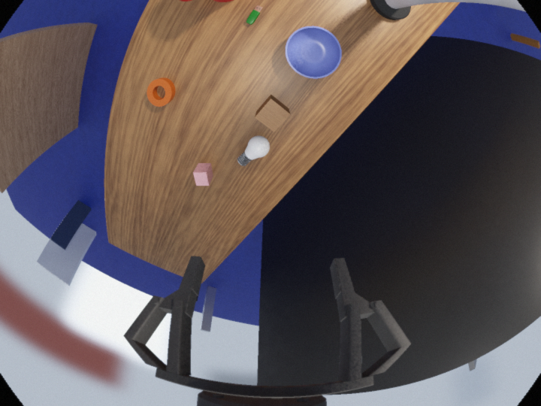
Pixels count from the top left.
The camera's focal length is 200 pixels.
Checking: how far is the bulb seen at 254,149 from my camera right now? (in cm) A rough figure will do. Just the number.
39

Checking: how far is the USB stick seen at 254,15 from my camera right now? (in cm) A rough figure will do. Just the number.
24

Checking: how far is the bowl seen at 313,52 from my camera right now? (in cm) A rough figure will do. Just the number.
29

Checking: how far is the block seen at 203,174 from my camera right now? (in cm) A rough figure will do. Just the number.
43

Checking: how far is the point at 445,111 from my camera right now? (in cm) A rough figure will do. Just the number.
48

